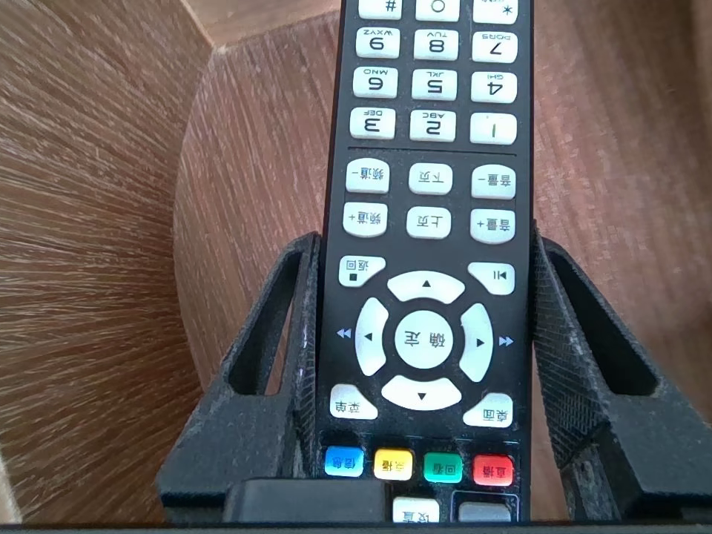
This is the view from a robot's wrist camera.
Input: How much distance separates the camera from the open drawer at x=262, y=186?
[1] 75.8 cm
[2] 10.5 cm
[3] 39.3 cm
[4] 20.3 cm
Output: 4
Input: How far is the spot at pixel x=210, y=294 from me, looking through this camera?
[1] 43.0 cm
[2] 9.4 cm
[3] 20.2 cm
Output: 3
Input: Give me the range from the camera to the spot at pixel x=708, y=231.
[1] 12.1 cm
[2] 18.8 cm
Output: 2
